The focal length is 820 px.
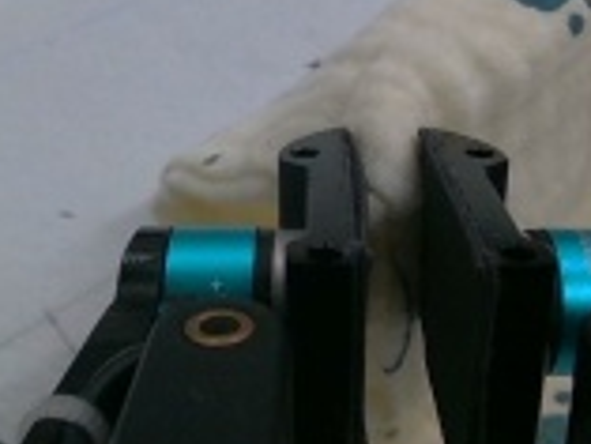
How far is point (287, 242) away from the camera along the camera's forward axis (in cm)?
8.1

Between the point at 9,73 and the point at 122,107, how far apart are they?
2.5 cm

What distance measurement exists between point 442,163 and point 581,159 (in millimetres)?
75

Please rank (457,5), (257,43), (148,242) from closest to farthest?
(148,242) → (457,5) → (257,43)

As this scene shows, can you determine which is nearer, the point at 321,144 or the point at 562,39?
the point at 321,144

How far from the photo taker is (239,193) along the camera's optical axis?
0.12m

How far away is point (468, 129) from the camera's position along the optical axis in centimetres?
12.9

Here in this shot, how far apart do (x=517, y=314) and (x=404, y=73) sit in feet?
0.19

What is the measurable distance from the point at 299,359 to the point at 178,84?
0.355 feet

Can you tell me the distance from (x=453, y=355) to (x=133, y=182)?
0.09m

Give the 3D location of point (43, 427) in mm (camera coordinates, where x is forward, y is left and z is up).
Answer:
(65, 19, -16)

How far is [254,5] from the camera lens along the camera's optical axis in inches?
7.53

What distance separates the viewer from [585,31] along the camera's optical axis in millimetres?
146

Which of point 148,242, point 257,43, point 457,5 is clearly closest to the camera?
point 148,242

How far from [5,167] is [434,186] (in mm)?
94

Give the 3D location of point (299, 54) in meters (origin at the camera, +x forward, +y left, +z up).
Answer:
(0.185, -0.001, 0.038)

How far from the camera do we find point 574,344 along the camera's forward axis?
7.8cm

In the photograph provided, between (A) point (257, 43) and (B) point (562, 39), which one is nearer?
(B) point (562, 39)

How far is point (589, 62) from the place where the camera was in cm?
14.9

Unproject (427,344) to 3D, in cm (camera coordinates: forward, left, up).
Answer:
(9.8, -1.6, -1.4)

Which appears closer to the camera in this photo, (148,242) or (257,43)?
(148,242)

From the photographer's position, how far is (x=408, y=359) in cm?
10.9

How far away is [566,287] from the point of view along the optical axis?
78 mm
